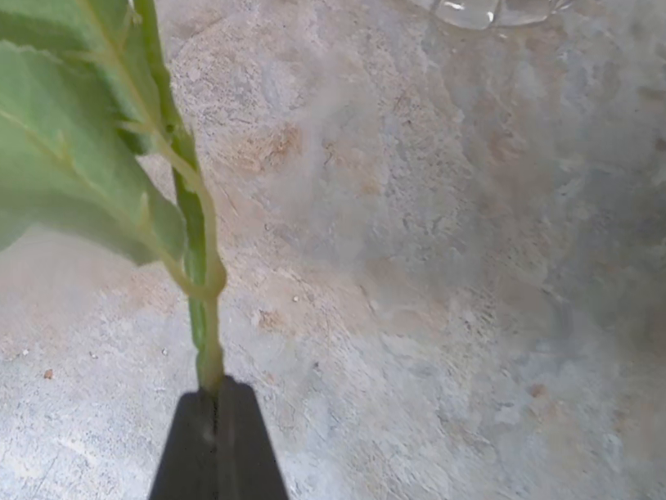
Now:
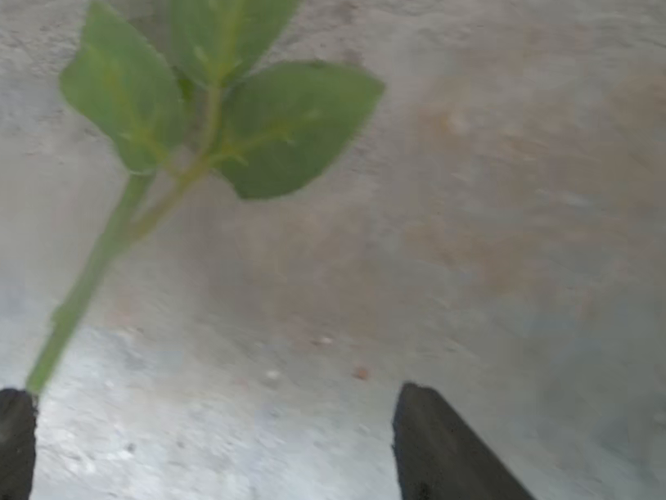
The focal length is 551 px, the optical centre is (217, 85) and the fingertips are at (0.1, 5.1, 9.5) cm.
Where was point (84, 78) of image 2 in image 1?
out of view
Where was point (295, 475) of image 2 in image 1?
[4, 453]
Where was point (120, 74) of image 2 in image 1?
out of view
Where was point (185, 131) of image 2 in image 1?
out of view
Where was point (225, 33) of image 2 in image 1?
out of view
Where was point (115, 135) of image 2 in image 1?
out of view
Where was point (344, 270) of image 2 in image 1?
[37, 301]
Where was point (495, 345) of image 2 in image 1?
[137, 346]
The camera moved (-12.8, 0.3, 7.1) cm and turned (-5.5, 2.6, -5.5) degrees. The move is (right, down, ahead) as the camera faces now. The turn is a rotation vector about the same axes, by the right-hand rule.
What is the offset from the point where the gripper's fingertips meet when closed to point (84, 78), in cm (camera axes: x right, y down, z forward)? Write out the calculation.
In image 1: out of view, so can't triangulate
Depth by eye ≈ 15.9 cm
Right of the camera = (x - centre x) * depth / focal length = (84 - 217) * 15.9 / 551 = -3.8 cm
Down from the camera = (y - centre y) * depth / focal length = (78 - 85) * 15.9 / 551 = -0.2 cm
Offset = (right, down, depth) - fingertips = (-3.8, -0.2, 15.9) - (0.1, 5.1, 9.5) = (-3.9, -5.3, 6.4) cm
Between the fingers? no
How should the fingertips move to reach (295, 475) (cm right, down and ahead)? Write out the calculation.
In image 1: (4, 453)
Lens distortion: small
With the camera's turn undone = (4, 453) rotated by (5.5, -2.6, 5.5) degrees = (-43, 365)
Disparity in x = -43 - 295 = -338 px
Pixels from centre = -43 - 217 = -260 px
Depth = (focal length * move right - pixels from centre * move ahead) / disparity = (551 * (-12.8) - (-260) * 7.1) / (-338) = (-7052.8 - (-1846)) / (-338) = -5206.8 / (-338) = 15.4 cm
Right of the camera ≈ 2.2 cm
Down from the camera ≈ 10.2 cm
Offset = (right, down, depth) - fingertips = (2.2, 10.2, 15.4) - (0.1, 5.1, 9.5) = (2.1, 5.1, 5.9) cm
Between the fingers? no
